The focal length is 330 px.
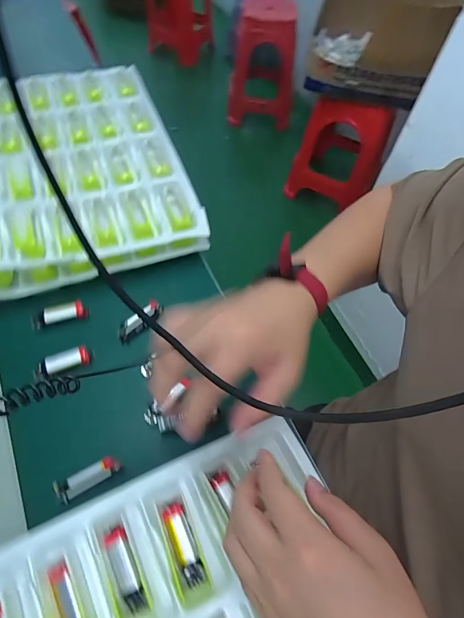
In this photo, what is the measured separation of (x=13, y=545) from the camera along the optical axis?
242 millimetres

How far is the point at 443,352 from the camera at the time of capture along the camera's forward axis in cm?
23.8

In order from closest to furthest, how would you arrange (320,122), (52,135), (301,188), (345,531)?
(345,531)
(52,135)
(320,122)
(301,188)

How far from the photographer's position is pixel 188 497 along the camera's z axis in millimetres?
272

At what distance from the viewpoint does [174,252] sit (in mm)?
480

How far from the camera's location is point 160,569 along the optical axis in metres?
0.244

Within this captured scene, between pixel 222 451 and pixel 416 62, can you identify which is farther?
pixel 416 62

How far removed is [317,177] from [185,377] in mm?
1686

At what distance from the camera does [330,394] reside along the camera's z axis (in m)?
1.230

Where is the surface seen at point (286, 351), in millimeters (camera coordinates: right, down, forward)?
(42, 37, 251)

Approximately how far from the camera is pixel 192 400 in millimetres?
224

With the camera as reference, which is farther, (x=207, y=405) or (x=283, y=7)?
(x=283, y=7)

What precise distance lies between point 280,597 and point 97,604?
0.563 ft

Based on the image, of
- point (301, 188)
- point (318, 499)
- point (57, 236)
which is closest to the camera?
point (318, 499)

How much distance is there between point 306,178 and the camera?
172.4cm

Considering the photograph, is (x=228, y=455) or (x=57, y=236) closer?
(x=228, y=455)

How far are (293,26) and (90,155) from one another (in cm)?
179.4

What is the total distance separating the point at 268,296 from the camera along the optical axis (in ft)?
0.927

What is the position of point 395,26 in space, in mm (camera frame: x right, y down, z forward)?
(498, -832, 1176)

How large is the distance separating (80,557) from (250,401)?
0.706 feet

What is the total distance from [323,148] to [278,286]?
5.974 ft

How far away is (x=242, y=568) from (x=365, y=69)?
151.9cm

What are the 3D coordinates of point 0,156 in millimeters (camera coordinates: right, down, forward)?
(-339, -211, 521)
